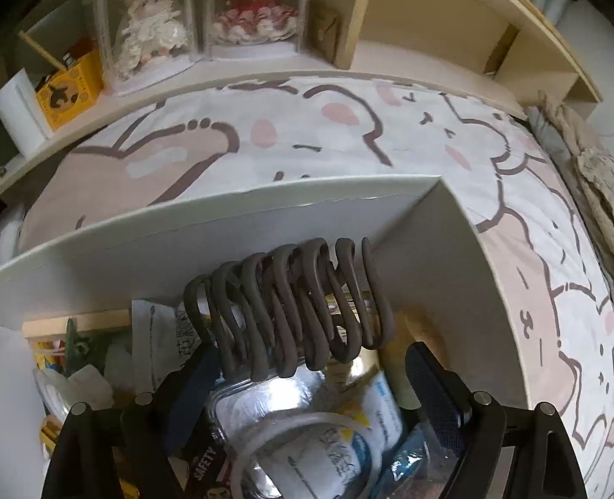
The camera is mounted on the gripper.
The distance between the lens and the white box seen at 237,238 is 11 centimetres.
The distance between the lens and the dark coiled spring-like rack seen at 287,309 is 11 centimetres.
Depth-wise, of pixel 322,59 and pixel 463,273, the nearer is pixel 463,273.
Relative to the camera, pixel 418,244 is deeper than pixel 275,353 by 2 centimetres.
